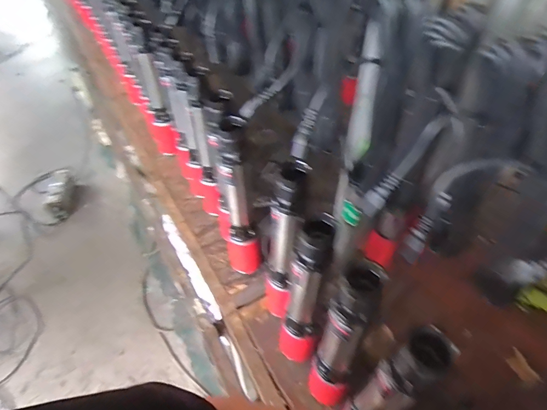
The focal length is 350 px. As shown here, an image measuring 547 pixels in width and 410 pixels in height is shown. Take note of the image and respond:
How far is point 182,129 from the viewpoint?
1.038 metres

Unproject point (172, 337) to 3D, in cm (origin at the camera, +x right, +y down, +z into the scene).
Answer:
(-47.6, 62.9, 166.3)

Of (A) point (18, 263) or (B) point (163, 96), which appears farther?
(A) point (18, 263)

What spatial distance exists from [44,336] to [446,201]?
1.876 meters

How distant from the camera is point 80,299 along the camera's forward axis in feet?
5.729

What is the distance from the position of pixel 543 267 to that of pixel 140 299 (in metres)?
1.739

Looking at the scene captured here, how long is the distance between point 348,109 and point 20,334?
182.1 cm

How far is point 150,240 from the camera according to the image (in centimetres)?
186.4

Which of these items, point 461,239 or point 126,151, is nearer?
point 461,239

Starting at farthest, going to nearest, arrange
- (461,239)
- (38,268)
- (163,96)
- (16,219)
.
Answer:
(16,219) → (38,268) → (163,96) → (461,239)

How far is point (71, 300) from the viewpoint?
174.3 cm

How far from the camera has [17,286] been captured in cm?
174.2

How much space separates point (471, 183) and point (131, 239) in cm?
175.3

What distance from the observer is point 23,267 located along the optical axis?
182.9 centimetres

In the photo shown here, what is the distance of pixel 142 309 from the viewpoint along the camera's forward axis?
1.739 meters

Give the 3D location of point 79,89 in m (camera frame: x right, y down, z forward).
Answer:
(-1.180, -0.701, 2.132)

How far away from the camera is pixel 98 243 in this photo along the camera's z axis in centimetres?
188.8

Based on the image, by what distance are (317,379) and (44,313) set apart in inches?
60.83

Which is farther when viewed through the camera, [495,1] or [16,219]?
[16,219]

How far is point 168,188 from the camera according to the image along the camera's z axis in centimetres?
121.6

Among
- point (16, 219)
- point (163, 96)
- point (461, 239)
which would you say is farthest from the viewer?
point (16, 219)

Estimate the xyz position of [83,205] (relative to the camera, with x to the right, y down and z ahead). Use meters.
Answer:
(-1.154, 0.002, 2.128)

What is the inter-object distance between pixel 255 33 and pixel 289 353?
0.749 m
